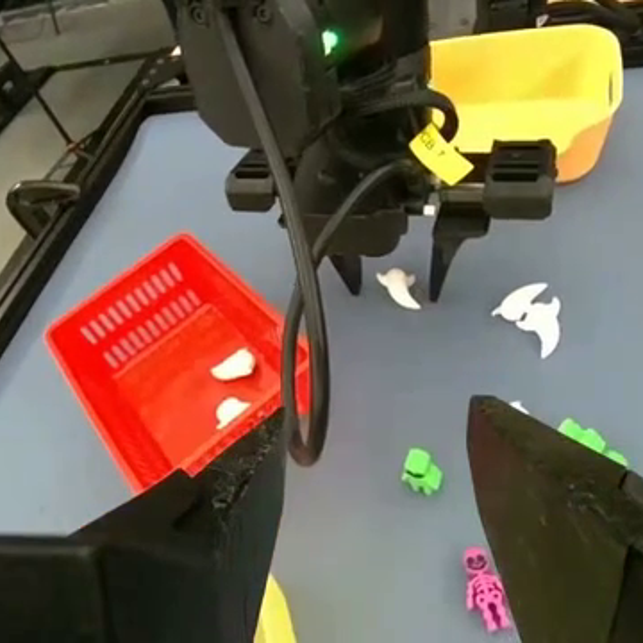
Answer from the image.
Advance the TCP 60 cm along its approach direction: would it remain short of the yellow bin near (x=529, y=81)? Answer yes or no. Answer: No.
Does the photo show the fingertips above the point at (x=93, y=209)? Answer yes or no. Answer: No.
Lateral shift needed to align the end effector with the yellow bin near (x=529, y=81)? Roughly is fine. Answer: Right 15 cm.
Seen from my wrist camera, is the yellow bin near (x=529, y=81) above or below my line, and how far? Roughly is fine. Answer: Up 8 cm.
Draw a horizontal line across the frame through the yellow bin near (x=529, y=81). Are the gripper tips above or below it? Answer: Below.
